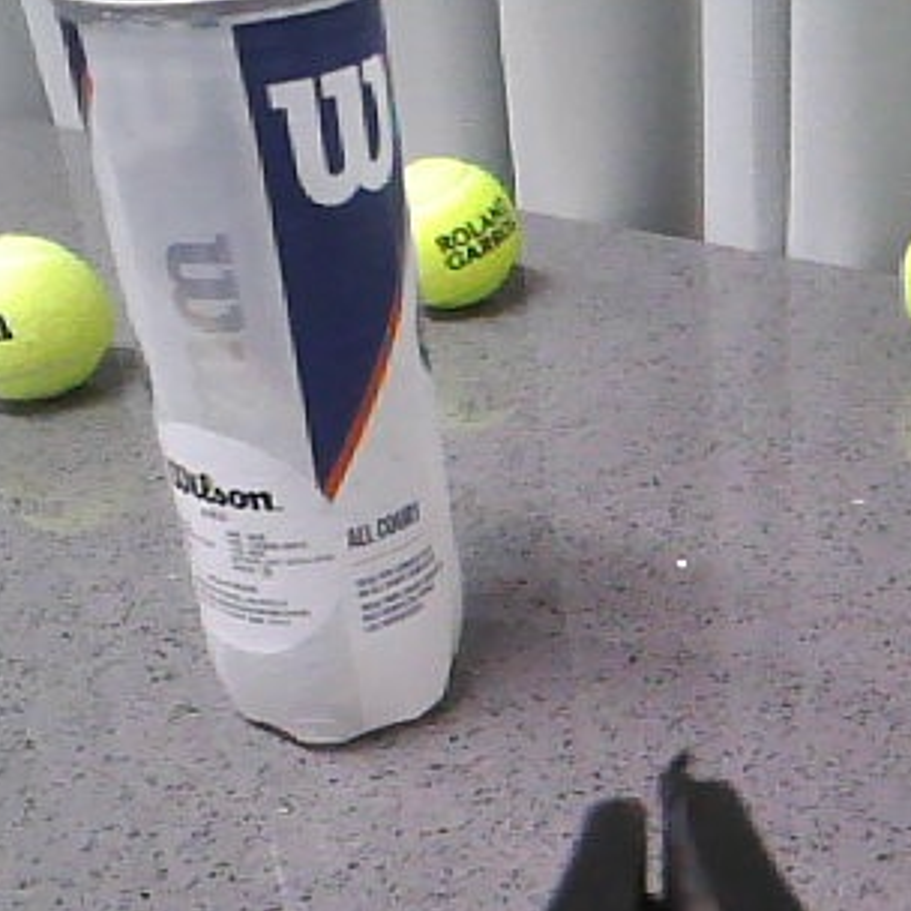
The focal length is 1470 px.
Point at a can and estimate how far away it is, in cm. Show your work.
Pixel: (274, 328)
Edges: (148, 368), (419, 303)
Span in the image = √((419 - 148)² + (368 - 303)²) = 279 px
True span ≈ 6.7 cm
Distance from the camera = focal length · true span / span in the image = 1470 · 6.7 / 279 = 35.3 cm
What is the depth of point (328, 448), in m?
0.368
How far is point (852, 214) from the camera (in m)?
0.708
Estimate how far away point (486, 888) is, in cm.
37.6
